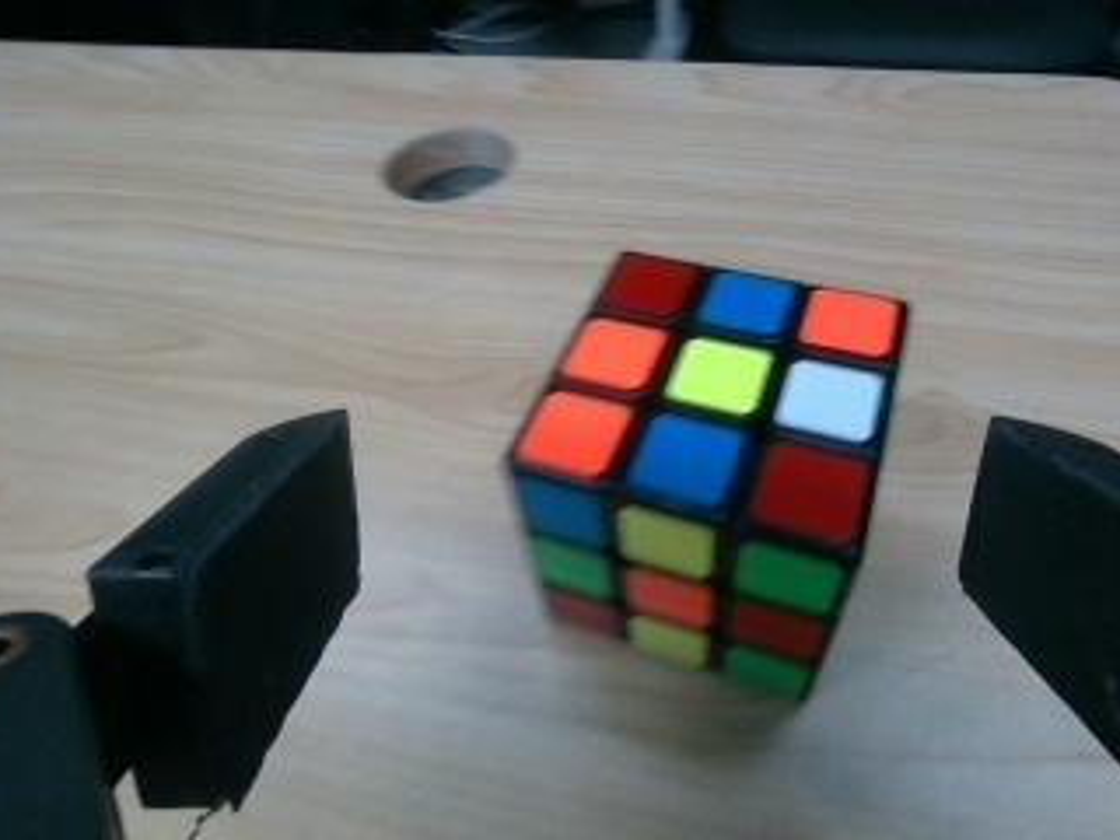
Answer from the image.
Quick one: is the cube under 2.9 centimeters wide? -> No.
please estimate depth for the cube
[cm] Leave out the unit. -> 11.4
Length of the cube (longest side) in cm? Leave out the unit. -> 7.6
